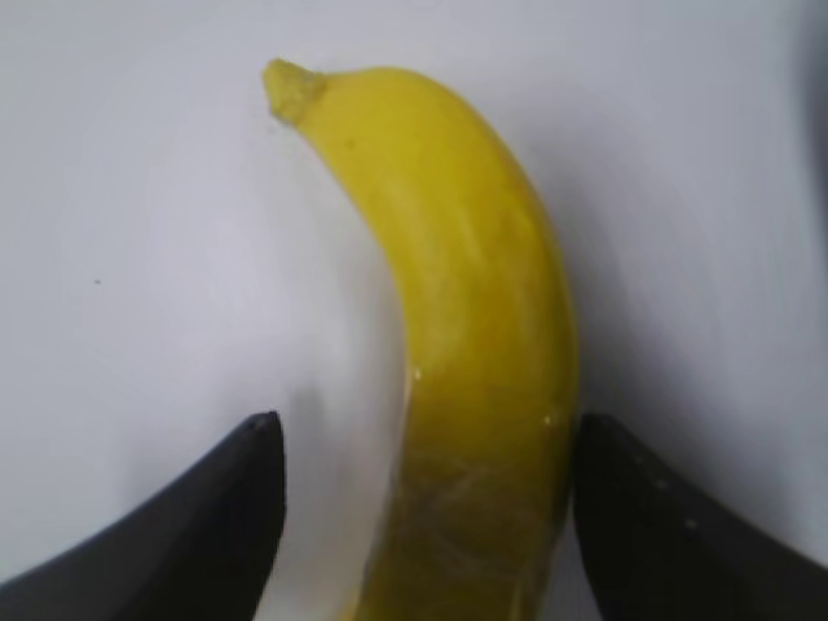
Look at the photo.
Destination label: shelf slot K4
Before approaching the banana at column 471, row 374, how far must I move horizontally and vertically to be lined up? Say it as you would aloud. One centimetre to the right, then two centimetres up.
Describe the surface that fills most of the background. It is a plain, pale white or light-grey surface.
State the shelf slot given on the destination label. Slot K4.
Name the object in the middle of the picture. It is a yellow banana.
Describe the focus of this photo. Soft and somewhat blurry.
